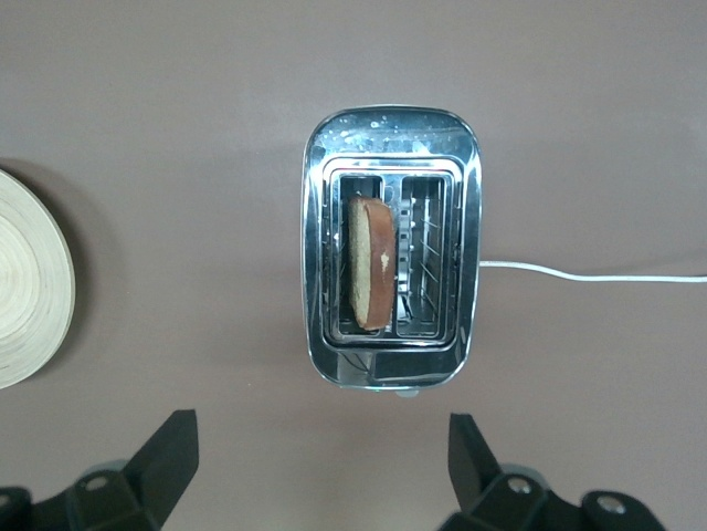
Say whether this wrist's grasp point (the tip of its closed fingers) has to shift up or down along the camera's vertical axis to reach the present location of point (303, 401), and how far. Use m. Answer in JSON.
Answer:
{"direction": "down", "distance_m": 0.124}

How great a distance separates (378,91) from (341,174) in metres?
0.22

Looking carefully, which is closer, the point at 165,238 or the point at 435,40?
the point at 435,40

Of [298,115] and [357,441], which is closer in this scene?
[298,115]

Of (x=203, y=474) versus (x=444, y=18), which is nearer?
(x=444, y=18)

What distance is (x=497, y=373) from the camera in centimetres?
57.7

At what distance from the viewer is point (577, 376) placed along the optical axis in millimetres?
576

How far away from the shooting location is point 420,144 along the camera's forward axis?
1.149 ft

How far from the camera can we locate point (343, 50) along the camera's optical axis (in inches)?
20.15

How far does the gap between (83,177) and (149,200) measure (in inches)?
3.51

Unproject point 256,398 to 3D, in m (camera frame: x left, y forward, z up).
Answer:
(0.137, 0.587, -0.181)

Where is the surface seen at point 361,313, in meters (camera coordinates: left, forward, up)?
(-0.004, 0.345, -0.037)

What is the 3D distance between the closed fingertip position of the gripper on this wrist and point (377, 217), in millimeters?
185

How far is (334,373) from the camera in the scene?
15.26 inches

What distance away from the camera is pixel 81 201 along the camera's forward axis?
0.55m

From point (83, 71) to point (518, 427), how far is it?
0.73m

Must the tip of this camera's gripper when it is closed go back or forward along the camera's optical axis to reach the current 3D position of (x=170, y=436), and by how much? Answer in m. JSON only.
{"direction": "back", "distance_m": 0.034}

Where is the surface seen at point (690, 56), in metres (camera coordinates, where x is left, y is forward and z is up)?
(-0.399, 0.507, 0.251)

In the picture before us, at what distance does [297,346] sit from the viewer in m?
0.57

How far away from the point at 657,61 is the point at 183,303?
0.66 metres

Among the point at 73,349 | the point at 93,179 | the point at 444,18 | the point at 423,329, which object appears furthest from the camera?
the point at 73,349

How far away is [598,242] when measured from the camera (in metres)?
0.55

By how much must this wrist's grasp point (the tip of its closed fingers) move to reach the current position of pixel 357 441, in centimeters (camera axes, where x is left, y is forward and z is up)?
(-1.2, 43.3, -18.4)

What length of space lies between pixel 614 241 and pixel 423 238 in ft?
1.02

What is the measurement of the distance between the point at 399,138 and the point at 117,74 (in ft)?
1.28

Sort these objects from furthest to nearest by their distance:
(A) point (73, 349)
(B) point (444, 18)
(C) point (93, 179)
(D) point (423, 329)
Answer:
(A) point (73, 349) > (C) point (93, 179) > (B) point (444, 18) > (D) point (423, 329)

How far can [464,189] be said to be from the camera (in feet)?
1.18
